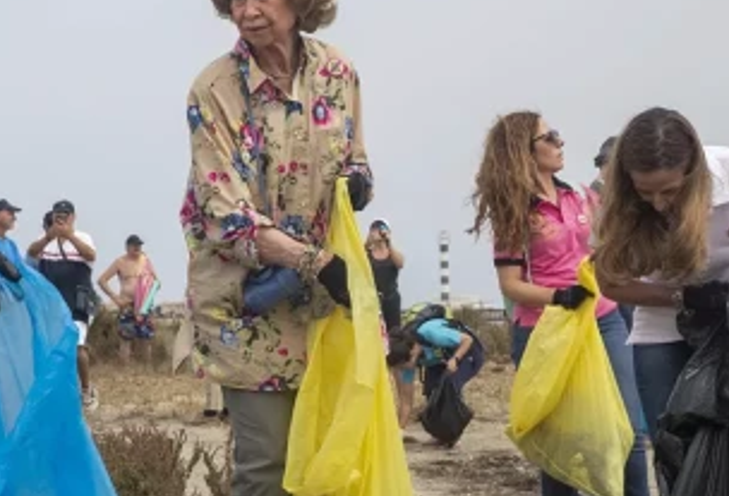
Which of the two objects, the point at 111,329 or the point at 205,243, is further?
the point at 111,329

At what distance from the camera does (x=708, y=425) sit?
581 cm

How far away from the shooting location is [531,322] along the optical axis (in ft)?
25.9

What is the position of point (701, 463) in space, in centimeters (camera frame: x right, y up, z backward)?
(92, -59, -578)

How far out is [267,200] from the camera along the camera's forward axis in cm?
552

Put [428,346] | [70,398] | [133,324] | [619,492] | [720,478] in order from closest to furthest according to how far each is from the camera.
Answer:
[70,398] < [720,478] < [619,492] < [428,346] < [133,324]

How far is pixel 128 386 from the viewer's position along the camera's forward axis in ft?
62.1

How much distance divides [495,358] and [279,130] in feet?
58.4

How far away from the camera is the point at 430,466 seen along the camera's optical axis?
12.2 meters

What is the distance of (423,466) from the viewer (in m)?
12.2

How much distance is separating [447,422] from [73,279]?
3.89m

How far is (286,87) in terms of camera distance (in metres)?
5.53

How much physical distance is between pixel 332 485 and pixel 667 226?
1.35 meters

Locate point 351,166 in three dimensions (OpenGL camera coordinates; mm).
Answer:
(-35, 215, -5586)

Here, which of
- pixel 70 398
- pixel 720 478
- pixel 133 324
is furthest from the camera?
pixel 133 324

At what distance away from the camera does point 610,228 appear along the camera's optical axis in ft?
19.8

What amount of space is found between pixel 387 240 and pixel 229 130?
11.4m

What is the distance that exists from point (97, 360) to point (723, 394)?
1821 centimetres

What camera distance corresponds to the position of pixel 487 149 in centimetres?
772

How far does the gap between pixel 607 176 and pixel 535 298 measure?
1.57 metres

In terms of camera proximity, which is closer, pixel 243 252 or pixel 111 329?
pixel 243 252

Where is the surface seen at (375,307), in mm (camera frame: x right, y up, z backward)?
(28, -154, -5425)
